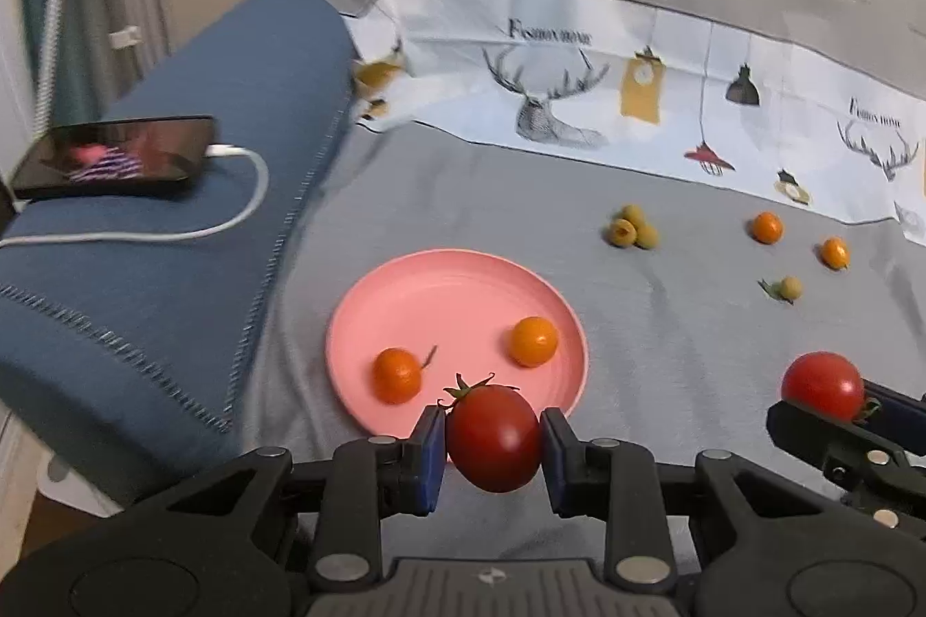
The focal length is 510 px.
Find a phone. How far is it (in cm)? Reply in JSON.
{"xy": [140, 156], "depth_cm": 26.9}
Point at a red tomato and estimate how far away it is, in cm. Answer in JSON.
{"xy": [820, 380], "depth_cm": 15.0}
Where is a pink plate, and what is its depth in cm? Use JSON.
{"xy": [454, 299], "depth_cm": 43.4}
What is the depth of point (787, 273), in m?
0.528
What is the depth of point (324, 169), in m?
0.523
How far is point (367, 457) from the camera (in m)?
0.095
